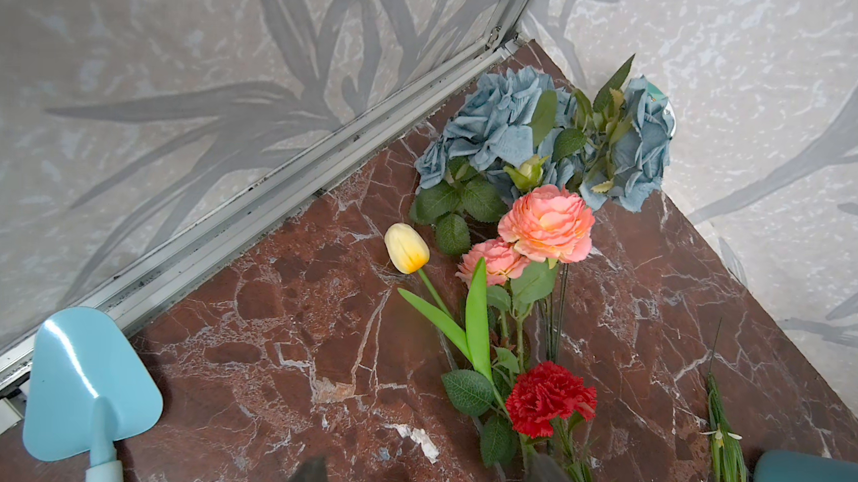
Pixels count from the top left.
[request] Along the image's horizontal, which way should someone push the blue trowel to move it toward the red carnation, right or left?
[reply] right
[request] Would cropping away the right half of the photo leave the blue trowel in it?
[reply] yes
